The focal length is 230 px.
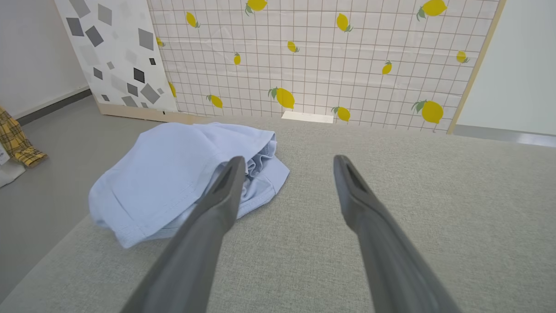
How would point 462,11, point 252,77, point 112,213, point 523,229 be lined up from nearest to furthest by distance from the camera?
point 112,213 → point 523,229 → point 462,11 → point 252,77

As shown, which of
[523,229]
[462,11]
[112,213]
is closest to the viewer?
[112,213]

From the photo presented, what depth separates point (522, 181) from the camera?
301mm

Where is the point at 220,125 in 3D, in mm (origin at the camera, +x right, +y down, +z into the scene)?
(-83, -46, 323)

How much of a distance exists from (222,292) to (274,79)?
0.862 meters

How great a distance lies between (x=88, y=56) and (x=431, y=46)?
5.056 ft

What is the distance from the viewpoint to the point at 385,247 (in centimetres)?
6.5

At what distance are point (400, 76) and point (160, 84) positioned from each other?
3.544 ft

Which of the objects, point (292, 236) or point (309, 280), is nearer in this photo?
point (309, 280)

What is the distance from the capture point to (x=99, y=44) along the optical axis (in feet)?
3.392

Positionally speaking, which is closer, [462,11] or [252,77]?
[462,11]

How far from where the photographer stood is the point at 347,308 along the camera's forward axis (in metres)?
0.193

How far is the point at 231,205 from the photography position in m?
0.088

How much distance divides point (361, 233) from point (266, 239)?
18.4cm

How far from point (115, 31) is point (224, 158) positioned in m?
1.178

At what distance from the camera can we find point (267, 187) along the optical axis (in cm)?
27.7

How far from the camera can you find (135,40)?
98.1 centimetres

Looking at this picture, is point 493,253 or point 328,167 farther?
point 328,167

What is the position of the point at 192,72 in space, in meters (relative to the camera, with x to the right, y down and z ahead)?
(-0.391, -0.387, 1.014)

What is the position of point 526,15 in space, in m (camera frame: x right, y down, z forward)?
(0.920, -0.520, 0.736)

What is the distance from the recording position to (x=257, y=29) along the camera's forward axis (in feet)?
2.751

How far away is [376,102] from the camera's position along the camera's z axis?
0.891 m

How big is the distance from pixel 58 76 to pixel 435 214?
208.3 centimetres
